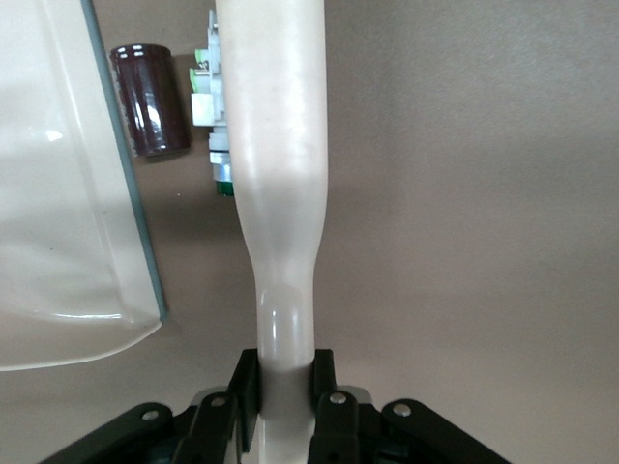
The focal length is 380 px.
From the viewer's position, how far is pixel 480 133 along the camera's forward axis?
0.598 ft

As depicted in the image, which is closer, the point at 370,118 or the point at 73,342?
the point at 370,118

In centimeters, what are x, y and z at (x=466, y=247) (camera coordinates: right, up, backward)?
(8.2, -0.8, -19.7)

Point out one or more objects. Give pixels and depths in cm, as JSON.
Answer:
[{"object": "beige brush", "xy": [280, 145], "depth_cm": 13.3}, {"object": "dark cylinder", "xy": [150, 101], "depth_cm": 17.9}, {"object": "beige dustpan", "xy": [58, 193], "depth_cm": 20.5}, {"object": "white-grey block", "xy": [220, 141], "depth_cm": 15.8}]

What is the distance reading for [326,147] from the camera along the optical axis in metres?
0.14

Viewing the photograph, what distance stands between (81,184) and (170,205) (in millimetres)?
48

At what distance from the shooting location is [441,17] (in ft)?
0.56

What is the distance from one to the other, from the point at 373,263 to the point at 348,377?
74 mm

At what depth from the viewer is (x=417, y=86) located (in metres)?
0.18

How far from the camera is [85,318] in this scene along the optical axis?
22.6 centimetres

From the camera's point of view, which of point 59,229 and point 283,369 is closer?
point 283,369

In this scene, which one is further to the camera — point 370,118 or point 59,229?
point 59,229

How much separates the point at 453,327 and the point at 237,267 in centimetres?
12.7

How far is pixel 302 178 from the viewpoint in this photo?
13.6cm

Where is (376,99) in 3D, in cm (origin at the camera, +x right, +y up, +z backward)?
(3.2, 6.6, -18.4)

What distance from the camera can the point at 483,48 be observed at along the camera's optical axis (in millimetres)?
173

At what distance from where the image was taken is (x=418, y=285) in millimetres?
206

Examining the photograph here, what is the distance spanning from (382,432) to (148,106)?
0.17 metres
